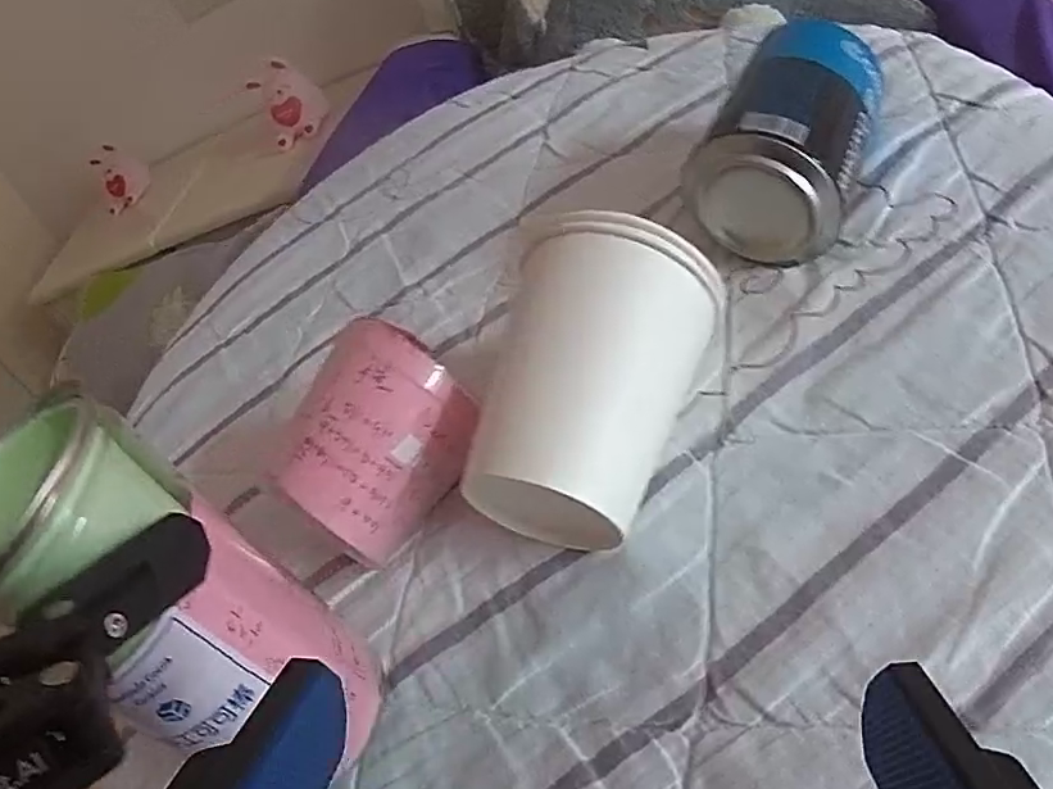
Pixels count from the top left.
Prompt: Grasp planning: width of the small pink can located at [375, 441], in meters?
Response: Approximately 0.060 m.

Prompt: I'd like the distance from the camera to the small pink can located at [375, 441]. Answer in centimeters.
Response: Approximately 25.2 cm.

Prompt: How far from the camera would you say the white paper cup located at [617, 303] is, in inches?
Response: Approximately 9.3 in.

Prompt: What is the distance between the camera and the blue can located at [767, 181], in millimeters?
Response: Approximately 273 mm.

